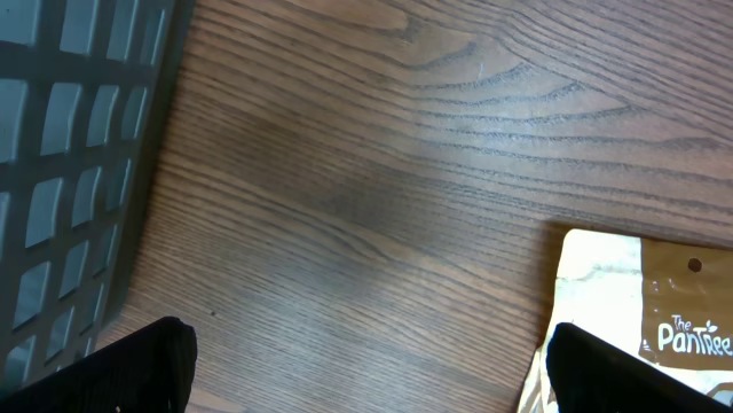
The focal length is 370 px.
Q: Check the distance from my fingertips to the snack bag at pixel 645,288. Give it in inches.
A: Around 7.1 inches.
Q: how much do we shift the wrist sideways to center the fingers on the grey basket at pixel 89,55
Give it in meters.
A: Left 0.099 meters.
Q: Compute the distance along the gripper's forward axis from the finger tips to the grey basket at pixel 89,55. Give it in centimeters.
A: Around 7.1 centimeters.
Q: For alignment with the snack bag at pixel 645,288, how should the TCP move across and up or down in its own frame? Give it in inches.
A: Right 5.9 inches, down 2.1 inches.
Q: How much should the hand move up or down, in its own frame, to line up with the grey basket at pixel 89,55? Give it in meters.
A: Up 0.063 meters.
